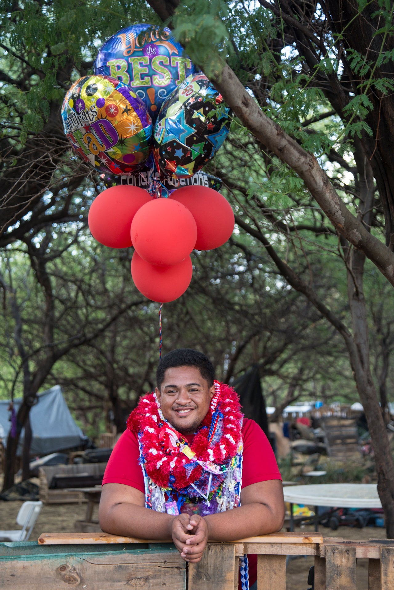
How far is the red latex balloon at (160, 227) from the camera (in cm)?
216.6
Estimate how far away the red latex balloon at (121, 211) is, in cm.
243.0
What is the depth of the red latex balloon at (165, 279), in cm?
244.7
